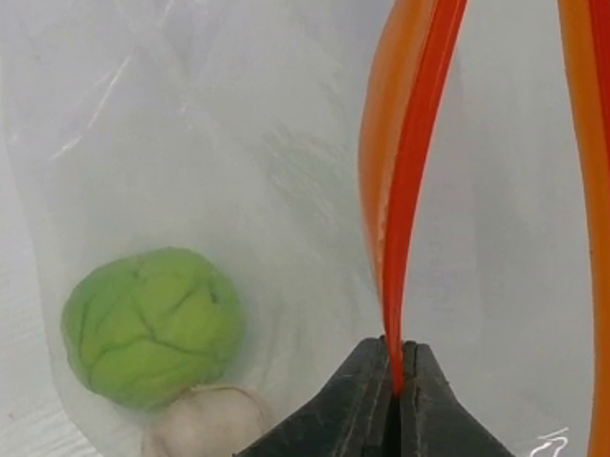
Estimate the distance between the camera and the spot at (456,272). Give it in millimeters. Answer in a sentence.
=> That's 354 mm.
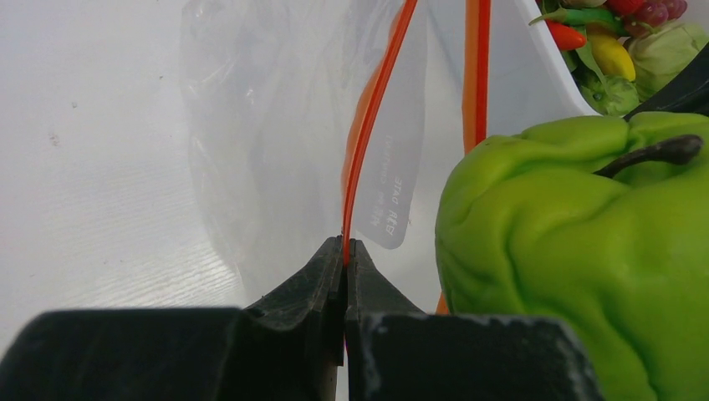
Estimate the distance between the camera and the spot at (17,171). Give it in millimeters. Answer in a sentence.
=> That's 290 mm.
